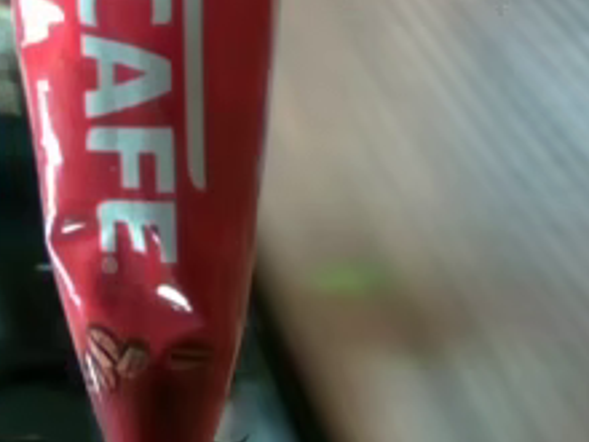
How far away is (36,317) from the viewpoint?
373 millimetres

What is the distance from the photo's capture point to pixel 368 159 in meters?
0.350

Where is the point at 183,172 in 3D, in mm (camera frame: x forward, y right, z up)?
(71, -9, 4)

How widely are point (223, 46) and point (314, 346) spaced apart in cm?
36.3

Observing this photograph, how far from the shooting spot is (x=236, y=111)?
0.071 meters

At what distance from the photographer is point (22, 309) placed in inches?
14.71

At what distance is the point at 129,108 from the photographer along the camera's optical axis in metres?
0.069

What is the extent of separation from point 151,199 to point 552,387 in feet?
0.719

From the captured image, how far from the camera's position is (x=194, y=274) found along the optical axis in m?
0.075

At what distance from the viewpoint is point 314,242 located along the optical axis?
406 millimetres

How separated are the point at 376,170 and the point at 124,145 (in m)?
0.278

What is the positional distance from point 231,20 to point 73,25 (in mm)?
13

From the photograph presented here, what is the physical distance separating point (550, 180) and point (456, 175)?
45 millimetres

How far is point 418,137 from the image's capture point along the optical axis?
0.313 meters

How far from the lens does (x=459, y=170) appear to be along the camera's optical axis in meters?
0.294

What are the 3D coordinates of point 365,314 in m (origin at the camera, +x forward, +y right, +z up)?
(0.369, 0.028, -0.038)

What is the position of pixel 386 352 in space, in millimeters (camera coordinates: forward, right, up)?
(356, 35, -51)
